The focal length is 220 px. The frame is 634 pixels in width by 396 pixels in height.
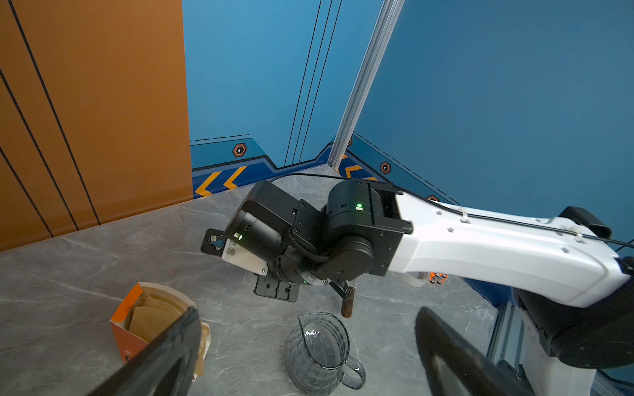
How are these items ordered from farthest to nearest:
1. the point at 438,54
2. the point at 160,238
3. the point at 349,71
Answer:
the point at 349,71, the point at 438,54, the point at 160,238

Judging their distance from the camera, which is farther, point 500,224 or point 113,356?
point 113,356

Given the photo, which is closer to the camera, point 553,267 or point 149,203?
point 553,267

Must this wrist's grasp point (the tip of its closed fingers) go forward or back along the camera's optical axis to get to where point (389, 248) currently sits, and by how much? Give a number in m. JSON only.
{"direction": "forward", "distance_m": 0.102}

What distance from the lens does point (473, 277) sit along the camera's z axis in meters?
0.21

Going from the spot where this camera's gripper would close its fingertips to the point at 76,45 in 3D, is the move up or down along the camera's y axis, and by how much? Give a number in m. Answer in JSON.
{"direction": "up", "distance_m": 0.261}

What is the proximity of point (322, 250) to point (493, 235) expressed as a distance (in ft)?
0.50

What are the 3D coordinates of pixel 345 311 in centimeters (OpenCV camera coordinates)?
(7.3, 22.1, 44.8)

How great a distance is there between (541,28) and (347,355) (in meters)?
0.76

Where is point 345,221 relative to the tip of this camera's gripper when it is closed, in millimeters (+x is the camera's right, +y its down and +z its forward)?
(33, -28, 101)

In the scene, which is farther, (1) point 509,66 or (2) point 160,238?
(1) point 509,66

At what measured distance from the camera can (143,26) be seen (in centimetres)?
37.0

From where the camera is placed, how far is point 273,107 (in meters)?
0.65

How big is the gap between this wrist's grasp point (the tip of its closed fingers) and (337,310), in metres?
0.45

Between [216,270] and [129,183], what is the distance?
27.0 cm

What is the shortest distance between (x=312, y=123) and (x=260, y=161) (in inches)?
9.04

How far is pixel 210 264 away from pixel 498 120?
2.605ft

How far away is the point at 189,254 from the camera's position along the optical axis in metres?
0.49

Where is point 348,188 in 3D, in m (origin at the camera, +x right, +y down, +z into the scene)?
(0.041, -0.005, 0.232)

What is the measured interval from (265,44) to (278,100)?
141 millimetres

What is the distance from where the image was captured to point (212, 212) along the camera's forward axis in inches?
23.46

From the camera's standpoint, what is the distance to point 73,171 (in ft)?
1.38

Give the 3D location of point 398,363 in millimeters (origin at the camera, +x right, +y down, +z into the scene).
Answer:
(181, 320, 448)

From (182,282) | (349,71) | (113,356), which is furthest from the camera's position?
(349,71)

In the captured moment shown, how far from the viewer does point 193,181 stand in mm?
610

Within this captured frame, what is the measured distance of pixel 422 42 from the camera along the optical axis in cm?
66.7

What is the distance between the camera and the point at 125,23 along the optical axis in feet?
1.16
